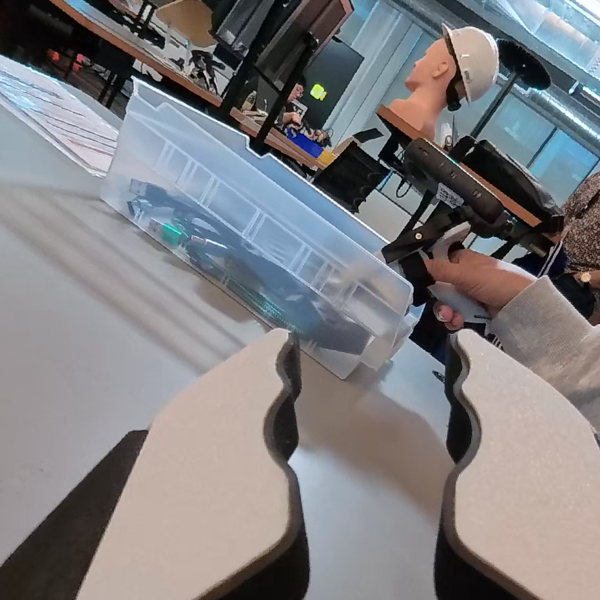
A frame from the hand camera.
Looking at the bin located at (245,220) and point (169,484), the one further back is the bin located at (245,220).
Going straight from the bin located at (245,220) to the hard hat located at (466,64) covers 62 inches.
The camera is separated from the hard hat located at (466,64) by 69 inches.
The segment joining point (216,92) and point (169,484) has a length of 131 inches.
